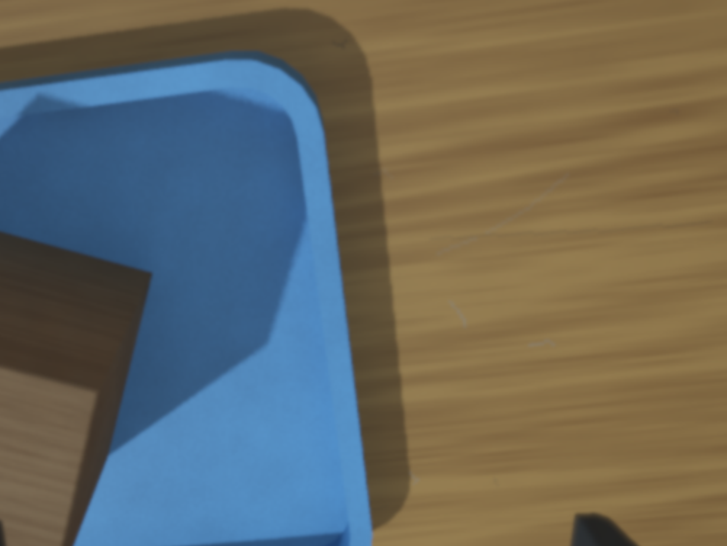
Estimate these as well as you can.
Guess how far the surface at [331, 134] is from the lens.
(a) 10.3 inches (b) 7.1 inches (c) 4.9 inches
(b) 7.1 inches
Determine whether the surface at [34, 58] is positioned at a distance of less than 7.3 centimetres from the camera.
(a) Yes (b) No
(b) No
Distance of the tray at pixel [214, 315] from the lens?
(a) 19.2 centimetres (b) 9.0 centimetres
(a) 19.2 centimetres
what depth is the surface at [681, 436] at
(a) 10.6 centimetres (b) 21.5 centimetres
(b) 21.5 centimetres
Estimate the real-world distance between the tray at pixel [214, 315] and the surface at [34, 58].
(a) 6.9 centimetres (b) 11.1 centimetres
(a) 6.9 centimetres
